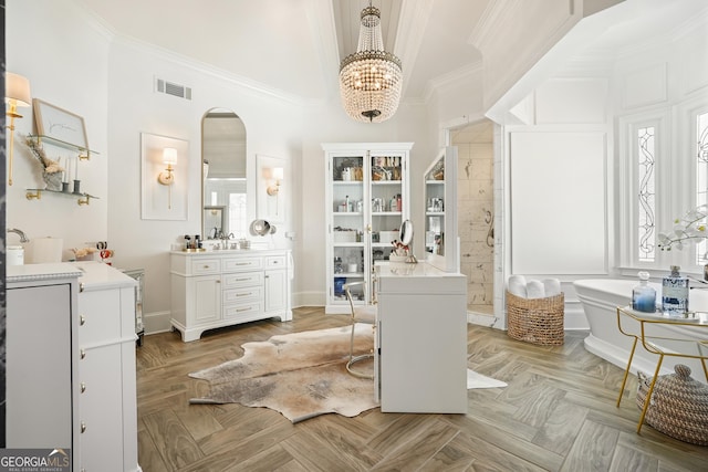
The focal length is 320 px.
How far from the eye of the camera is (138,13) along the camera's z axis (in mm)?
3092

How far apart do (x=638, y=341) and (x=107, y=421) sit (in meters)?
3.66

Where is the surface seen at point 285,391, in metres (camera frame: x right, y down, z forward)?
(-0.50, 1.15, 2.35)

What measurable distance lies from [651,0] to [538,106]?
226 cm

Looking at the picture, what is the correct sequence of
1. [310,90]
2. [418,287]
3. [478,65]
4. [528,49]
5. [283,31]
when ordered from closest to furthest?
[418,287] → [528,49] → [283,31] → [478,65] → [310,90]

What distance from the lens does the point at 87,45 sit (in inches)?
122

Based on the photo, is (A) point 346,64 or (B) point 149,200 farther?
(B) point 149,200

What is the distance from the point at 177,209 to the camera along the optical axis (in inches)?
154

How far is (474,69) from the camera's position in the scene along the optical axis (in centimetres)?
411

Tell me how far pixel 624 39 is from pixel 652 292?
3.00 meters

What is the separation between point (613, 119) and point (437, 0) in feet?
8.51

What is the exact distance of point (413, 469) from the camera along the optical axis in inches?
62.0

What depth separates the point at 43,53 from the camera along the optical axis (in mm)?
2621

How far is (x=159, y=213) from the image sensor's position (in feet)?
12.4

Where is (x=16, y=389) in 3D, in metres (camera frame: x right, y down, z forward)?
(-1.16, 0.53, 1.09)

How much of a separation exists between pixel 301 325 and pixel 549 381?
274cm

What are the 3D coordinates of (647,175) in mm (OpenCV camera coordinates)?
(3289, -681, 3557)

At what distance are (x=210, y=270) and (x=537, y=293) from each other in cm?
369

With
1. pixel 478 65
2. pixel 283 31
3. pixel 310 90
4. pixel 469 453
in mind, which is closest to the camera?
pixel 469 453

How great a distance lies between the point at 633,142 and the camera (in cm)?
363

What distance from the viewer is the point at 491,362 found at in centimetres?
294

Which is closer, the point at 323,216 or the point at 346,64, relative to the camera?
the point at 346,64

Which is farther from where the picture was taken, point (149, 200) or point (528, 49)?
point (149, 200)
